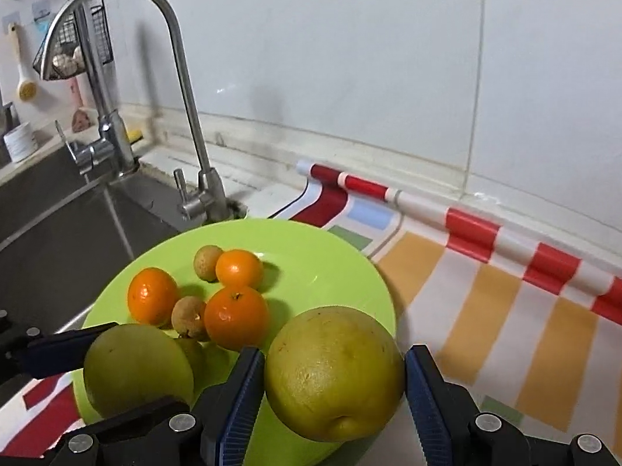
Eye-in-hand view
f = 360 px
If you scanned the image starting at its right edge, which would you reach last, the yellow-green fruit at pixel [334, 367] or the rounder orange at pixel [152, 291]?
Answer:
The rounder orange.
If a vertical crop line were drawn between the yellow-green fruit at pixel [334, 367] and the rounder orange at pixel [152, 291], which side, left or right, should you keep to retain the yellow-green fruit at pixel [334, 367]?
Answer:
Right.
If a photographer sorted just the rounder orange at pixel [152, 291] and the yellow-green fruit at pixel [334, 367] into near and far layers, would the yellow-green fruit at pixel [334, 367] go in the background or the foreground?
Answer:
The foreground.
